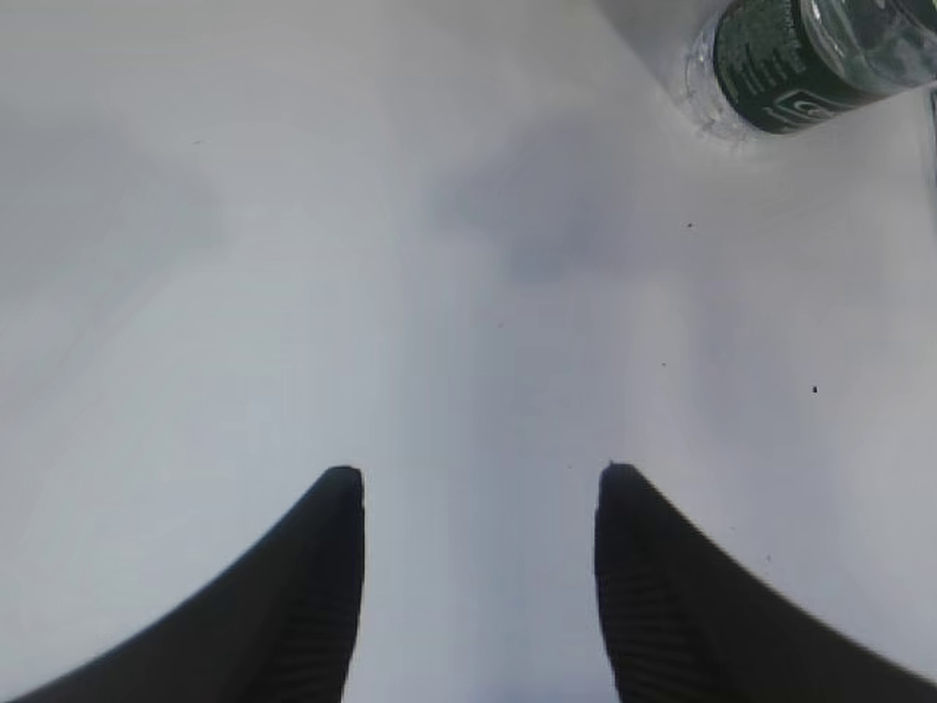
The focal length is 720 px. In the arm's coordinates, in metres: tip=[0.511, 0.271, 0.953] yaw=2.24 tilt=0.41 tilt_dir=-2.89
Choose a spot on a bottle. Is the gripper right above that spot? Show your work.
Bottle: at (776, 66)
Where the gripper would land: (401, 405)
Error right in the picture ≈ 0.124 m
Error up in the picture ≈ 0.123 m
Picture right, in the arm's axes = (cos(yaw), sin(yaw)) = (cos(2.24), sin(2.24)) = (-0.620, 0.784)
Picture up, in the arm's axes = (-sin(yaw), cos(yaw)) = (-0.784, -0.620)
Move = error right × picture right + error up × picture up = 0.124 × (-0.620, 0.784) + 0.123 × (-0.784, -0.620) = (-0.173, 0.021) m
New position = tip + move = (0.511, 0.271) + (-0.173, 0.021) = (0.338, 0.292) m
Length of the move = √((-0.173)² + 0.021²) = 0.174 m
Lined up (within 0.02 m)? 0.174 ≥ 0.02, so no
